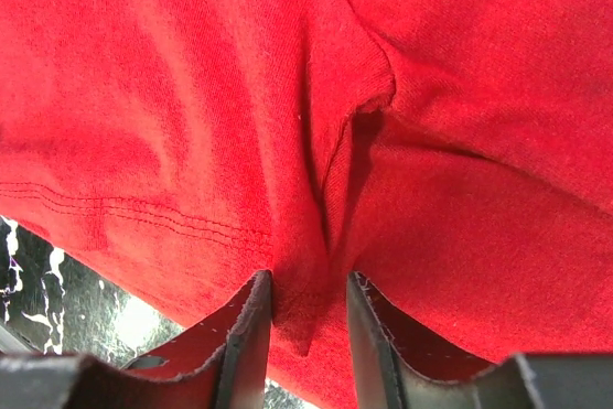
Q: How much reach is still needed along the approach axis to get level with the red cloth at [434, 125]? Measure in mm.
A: 10 millimeters
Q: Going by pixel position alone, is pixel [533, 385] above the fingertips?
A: no
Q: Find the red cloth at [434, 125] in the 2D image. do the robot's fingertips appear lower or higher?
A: lower
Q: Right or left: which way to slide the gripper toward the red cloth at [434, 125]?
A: right
